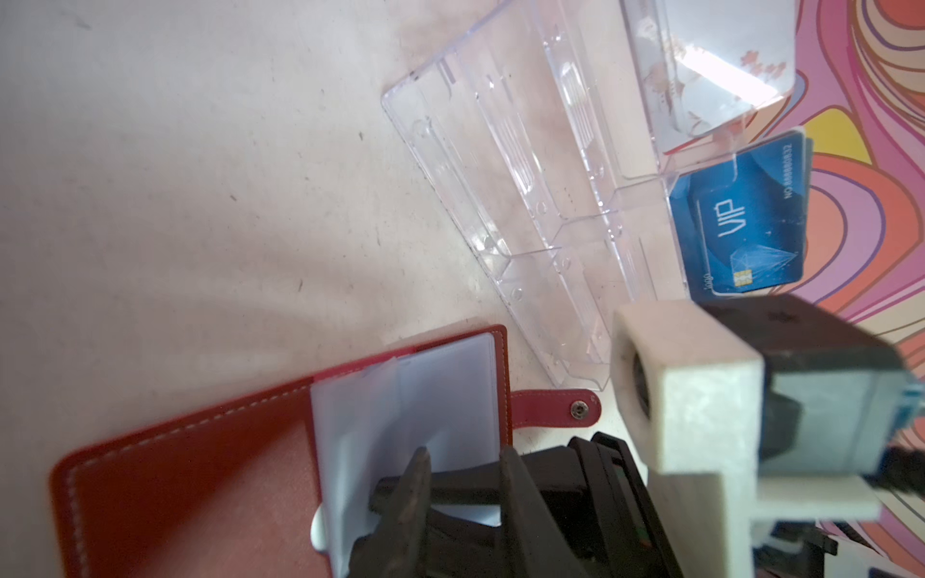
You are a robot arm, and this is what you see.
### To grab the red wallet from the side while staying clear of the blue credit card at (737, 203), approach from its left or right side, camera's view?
Left.

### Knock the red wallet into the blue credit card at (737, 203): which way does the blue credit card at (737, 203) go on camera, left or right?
Right.

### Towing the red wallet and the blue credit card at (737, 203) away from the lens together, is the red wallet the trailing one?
Yes.

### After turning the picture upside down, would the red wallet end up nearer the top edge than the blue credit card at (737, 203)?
Yes.

